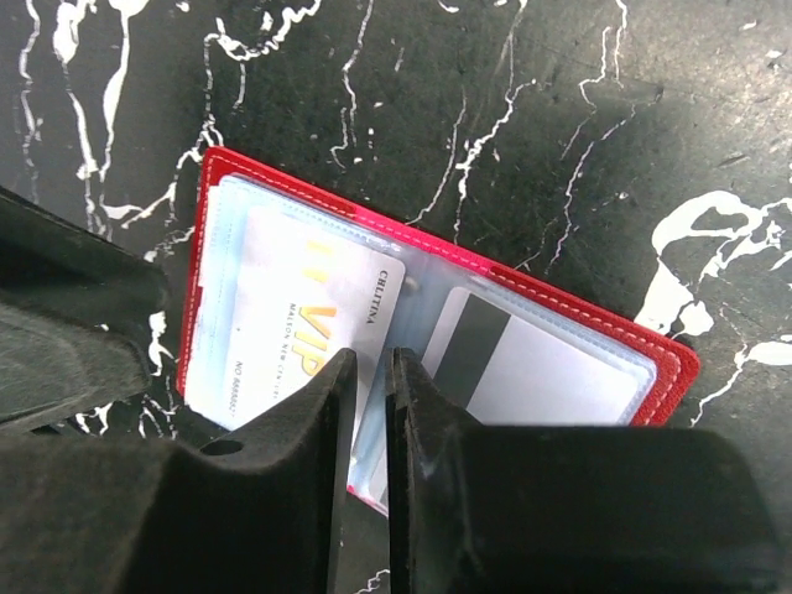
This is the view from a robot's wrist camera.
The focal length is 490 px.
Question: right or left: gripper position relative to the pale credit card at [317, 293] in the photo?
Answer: right

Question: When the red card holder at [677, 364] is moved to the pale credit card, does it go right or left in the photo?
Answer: left

